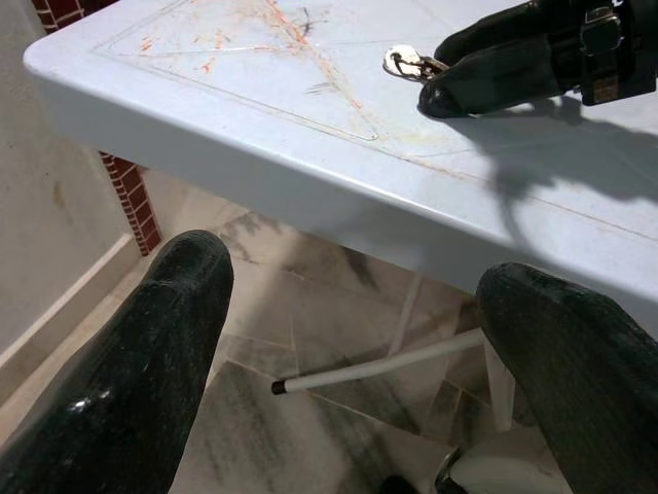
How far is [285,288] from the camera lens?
95.5 centimetres

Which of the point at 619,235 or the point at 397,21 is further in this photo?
the point at 397,21

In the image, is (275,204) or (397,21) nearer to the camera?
(275,204)

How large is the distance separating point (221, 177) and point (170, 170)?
1.29 inches

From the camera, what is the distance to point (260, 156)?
7.43 inches

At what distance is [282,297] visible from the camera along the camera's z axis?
0.942 m

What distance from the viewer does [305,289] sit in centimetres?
95.9

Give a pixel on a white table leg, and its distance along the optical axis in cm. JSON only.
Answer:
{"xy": [381, 364], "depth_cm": 77.3}

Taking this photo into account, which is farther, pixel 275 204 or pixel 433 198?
pixel 275 204

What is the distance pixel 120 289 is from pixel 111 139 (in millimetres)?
797

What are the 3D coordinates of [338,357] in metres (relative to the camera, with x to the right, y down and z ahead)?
(0.021, 0.231, 0.879)

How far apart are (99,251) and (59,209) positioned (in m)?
0.144

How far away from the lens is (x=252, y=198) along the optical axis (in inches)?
8.21

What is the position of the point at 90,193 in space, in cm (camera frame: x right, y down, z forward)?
(-45.8, -10.5, 79.7)

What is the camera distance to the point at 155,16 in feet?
0.837

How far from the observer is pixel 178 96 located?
20.9 cm

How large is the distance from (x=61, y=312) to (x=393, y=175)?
33.95 inches

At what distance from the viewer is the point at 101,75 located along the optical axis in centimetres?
21.3
